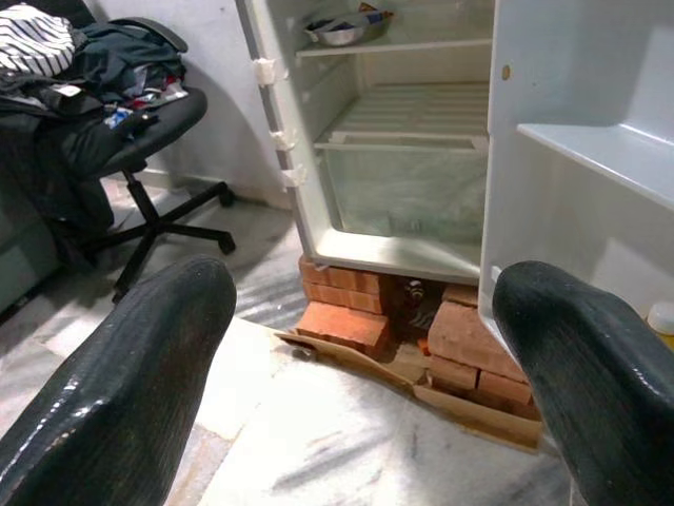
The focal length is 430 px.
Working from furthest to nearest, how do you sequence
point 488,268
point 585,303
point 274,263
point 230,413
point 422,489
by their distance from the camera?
point 274,263
point 230,413
point 422,489
point 488,268
point 585,303

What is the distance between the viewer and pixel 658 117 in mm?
391

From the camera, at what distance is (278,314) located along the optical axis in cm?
116.4

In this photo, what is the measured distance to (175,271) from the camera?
0.08 metres

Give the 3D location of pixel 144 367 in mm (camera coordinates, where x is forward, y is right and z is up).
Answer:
(62, -28, -16)

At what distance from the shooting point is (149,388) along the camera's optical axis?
62 millimetres

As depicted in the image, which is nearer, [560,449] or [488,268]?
[560,449]

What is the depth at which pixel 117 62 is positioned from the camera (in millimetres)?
1120

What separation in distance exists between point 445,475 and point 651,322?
1.716ft

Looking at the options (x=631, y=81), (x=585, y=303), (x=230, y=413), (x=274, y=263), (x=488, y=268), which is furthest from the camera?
(x=274, y=263)

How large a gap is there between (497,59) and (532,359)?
1.466 ft

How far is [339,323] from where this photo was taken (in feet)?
3.33

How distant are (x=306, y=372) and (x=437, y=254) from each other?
16.28 inches

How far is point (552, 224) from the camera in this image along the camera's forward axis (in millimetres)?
555

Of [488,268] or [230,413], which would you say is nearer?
[488,268]

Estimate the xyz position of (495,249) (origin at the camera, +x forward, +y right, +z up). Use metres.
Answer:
(0.599, 0.221, 0.007)

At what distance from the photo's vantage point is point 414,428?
2.833 feet

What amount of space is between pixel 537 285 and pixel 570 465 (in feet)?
0.11

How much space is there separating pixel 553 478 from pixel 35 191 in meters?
1.26

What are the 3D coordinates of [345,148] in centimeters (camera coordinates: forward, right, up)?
(84.1, 1.5, 20.9)

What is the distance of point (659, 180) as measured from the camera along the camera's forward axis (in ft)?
1.15

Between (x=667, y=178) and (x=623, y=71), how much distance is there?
126 millimetres
